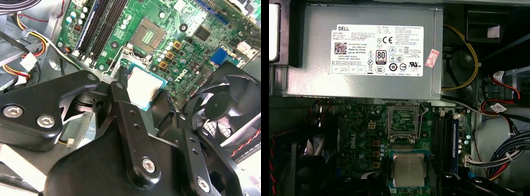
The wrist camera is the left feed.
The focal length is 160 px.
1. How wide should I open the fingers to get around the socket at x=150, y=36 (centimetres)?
Somewhere near 4.0 centimetres.
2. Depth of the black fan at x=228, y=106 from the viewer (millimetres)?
Close to 175 millimetres.
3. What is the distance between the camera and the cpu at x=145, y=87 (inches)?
5.9 inches from the camera.
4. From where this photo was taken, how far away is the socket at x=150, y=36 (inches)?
Its depth is about 9.5 inches.
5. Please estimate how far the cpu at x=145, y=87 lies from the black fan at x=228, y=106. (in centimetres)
~9.9 centimetres
